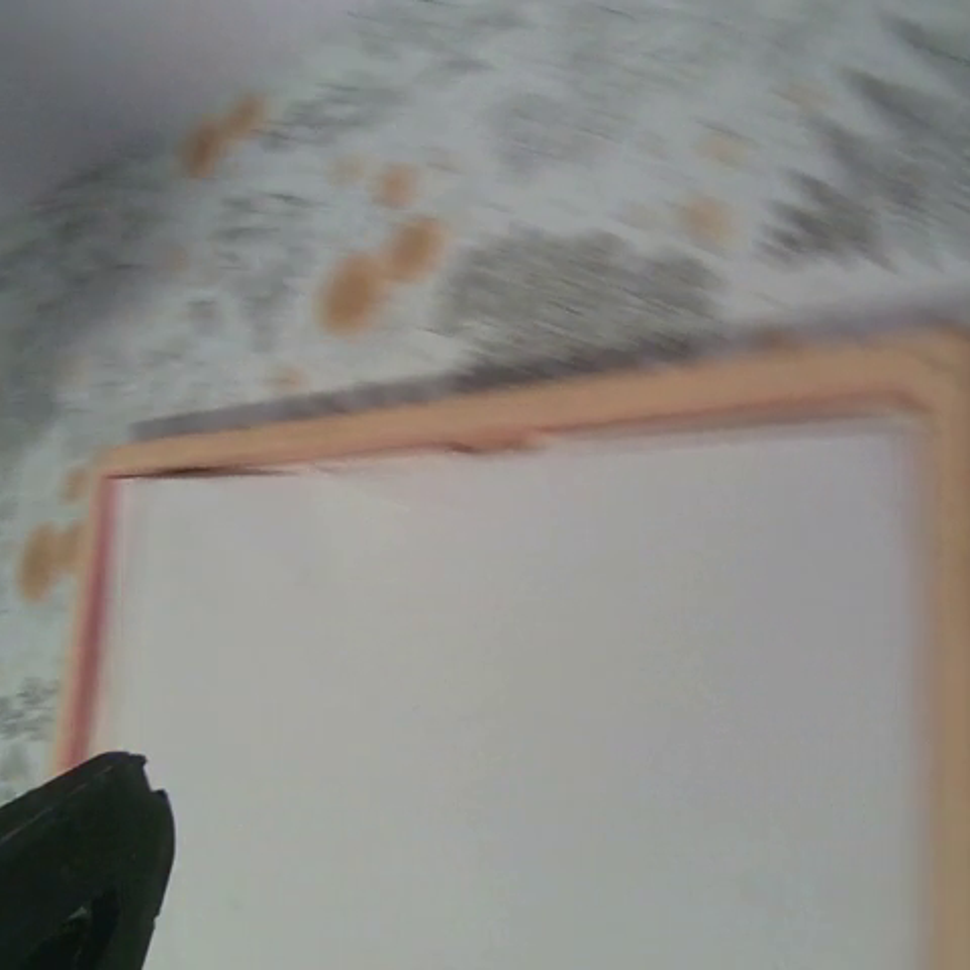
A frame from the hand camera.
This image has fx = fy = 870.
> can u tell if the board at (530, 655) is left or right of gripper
Left, that's it.
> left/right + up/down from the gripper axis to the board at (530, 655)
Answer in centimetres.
Go 1.8 cm left and 11.8 cm down.
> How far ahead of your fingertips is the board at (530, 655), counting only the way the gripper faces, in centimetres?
18.9 cm.
